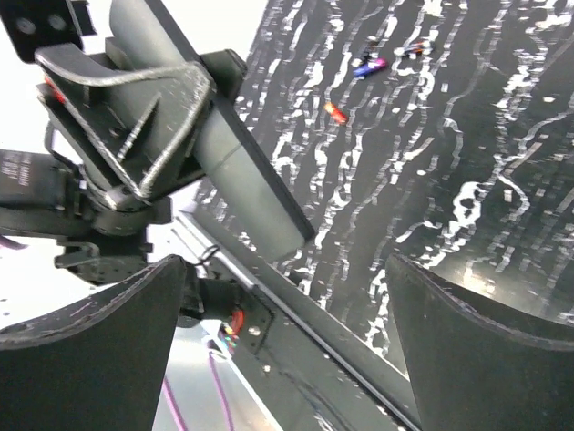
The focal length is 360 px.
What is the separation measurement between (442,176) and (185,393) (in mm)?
568

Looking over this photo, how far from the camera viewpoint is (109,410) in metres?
0.09

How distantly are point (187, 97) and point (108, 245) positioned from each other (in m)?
0.19

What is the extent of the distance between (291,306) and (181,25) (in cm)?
55.0

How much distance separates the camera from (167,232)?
0.82 m

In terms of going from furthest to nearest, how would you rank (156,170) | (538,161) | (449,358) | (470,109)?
(470,109)
(538,161)
(156,170)
(449,358)

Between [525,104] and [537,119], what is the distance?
0.065 feet

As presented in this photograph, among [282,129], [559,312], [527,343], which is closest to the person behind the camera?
[527,343]

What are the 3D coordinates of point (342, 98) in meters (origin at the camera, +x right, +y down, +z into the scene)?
(0.077, -0.162, 0.496)

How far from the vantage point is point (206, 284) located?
532 millimetres

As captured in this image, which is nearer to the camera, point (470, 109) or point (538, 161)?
point (538, 161)

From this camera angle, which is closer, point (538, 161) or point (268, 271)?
point (538, 161)

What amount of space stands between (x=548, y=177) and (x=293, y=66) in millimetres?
424

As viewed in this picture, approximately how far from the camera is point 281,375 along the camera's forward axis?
469mm

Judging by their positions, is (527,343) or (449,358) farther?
(449,358)

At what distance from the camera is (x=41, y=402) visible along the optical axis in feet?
0.21

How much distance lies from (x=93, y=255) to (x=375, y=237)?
28.8 cm

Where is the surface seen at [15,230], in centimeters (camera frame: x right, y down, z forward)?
(-19.5, 1.1, 25.5)

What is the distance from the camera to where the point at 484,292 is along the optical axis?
31.5 cm

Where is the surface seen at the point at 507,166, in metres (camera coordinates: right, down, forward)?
(0.201, -0.045, 0.322)

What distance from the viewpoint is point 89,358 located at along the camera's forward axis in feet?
0.26

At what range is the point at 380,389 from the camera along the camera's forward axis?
1.221 feet

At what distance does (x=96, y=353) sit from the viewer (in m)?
0.08
